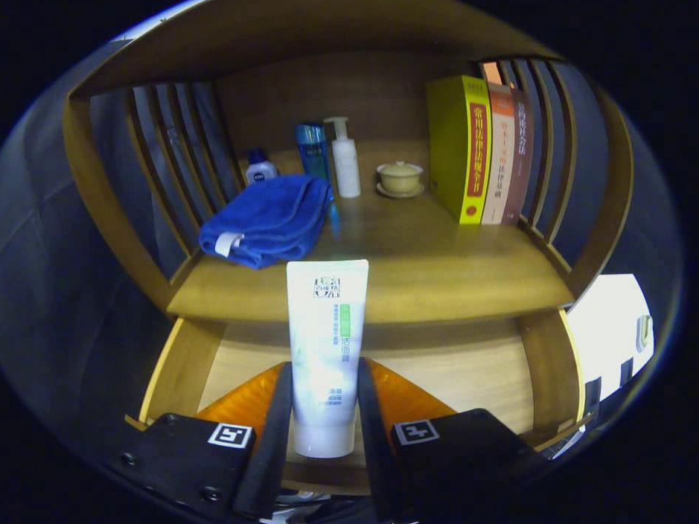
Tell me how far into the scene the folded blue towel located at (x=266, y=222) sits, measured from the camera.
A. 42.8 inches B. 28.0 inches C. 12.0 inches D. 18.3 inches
C

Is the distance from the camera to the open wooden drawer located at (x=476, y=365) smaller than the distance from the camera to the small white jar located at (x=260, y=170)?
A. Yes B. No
A

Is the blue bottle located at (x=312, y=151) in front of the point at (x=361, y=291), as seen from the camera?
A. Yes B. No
B

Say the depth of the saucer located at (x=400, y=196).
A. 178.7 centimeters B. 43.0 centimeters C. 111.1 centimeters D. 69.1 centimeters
B

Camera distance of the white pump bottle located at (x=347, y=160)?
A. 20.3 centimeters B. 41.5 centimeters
B

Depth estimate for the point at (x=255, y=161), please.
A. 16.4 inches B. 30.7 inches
A

